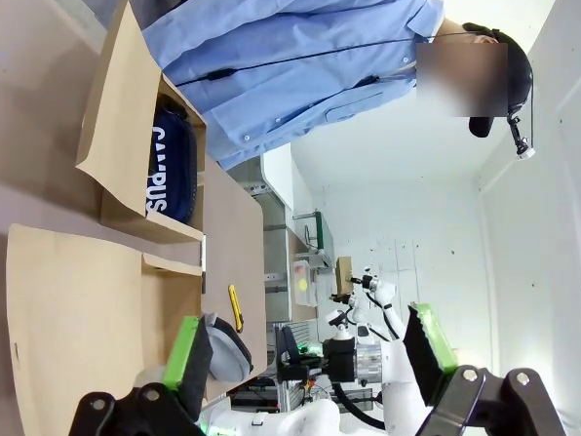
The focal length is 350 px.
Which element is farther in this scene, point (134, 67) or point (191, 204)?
point (191, 204)

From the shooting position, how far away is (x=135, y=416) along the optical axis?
8.3 centimetres

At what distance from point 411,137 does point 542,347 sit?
7.173 feet

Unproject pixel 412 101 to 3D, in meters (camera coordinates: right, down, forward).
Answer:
(0.981, -0.937, 2.629)

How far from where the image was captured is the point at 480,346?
305.2 centimetres

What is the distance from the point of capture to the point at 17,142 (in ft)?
1.051

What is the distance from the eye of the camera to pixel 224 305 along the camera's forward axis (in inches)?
34.62

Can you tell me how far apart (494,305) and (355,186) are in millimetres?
1977

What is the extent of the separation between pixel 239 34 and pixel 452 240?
333.9 cm

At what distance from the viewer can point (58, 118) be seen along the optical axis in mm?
389

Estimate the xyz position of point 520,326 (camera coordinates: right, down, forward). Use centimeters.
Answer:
(208.8, 96.7, 263.1)

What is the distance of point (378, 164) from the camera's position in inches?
136.43

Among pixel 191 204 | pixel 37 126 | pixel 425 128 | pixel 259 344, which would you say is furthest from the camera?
pixel 425 128

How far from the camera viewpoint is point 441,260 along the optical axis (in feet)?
11.052

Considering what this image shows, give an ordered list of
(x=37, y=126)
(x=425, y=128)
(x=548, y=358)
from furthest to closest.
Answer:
(x=425, y=128), (x=548, y=358), (x=37, y=126)

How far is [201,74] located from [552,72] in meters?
2.508

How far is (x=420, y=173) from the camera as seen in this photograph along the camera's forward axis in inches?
141.83

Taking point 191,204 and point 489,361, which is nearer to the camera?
point 191,204

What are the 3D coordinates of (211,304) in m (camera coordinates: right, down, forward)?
(-0.187, 0.203, 0.799)

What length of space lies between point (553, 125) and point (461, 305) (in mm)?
1970

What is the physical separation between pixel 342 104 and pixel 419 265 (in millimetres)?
2953

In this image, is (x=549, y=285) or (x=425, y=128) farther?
(x=425, y=128)

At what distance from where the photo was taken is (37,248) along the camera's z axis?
27.1cm
